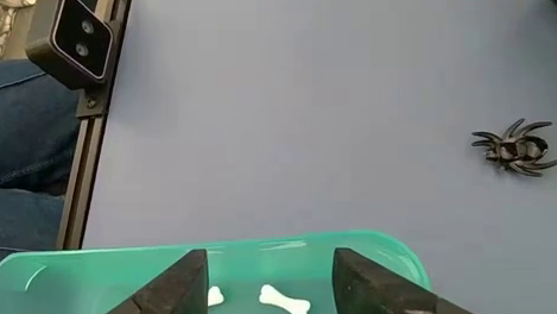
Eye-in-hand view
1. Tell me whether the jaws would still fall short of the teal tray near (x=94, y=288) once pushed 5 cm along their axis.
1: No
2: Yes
2
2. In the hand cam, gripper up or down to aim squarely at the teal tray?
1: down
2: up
1
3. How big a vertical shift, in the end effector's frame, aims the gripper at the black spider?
2.0 cm up.
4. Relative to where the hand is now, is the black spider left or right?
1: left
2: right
2
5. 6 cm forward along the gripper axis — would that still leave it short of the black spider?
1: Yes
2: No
1
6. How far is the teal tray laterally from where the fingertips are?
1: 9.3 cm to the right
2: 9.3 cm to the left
2
